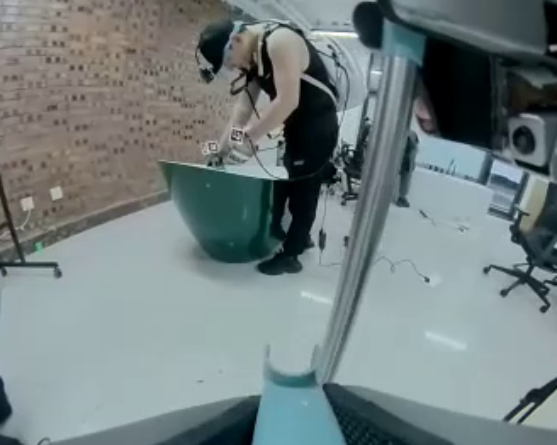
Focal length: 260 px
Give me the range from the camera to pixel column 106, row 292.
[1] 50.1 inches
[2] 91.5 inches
[1]
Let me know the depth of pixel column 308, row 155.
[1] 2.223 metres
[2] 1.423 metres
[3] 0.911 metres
[2]
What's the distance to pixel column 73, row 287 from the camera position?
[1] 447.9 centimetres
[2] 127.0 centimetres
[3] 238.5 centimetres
[2]
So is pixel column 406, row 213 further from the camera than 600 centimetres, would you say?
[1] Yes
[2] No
[2]
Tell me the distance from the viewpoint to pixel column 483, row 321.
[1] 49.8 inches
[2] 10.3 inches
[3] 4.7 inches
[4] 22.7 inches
[1]
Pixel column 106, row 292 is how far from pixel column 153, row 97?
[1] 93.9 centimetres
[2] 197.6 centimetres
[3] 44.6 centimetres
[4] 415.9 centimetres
[2]
